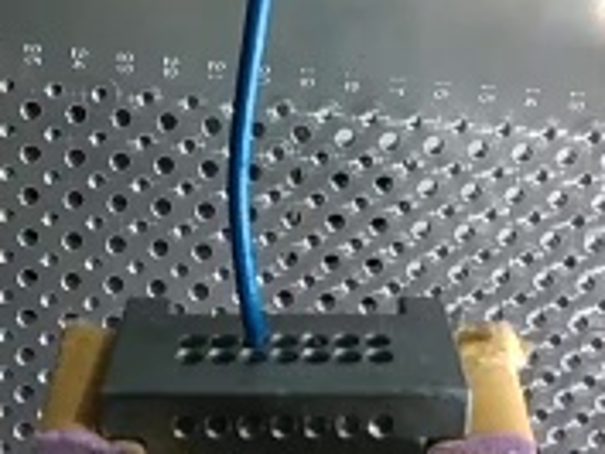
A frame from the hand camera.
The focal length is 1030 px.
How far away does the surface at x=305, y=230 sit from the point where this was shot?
approximately 47.3cm
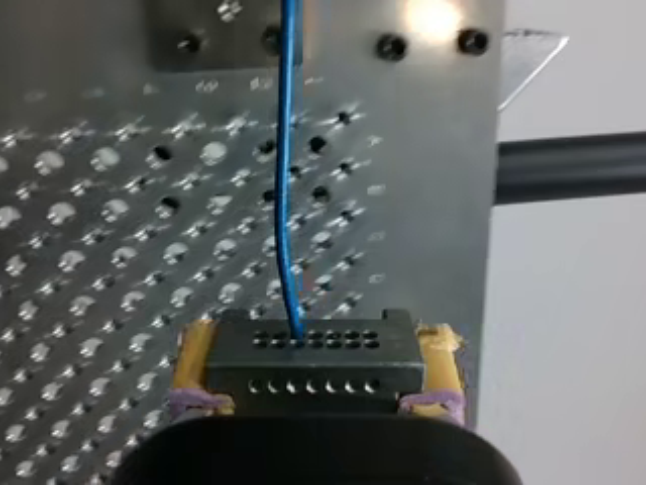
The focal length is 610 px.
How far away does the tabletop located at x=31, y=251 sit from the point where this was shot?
approximately 23.4cm
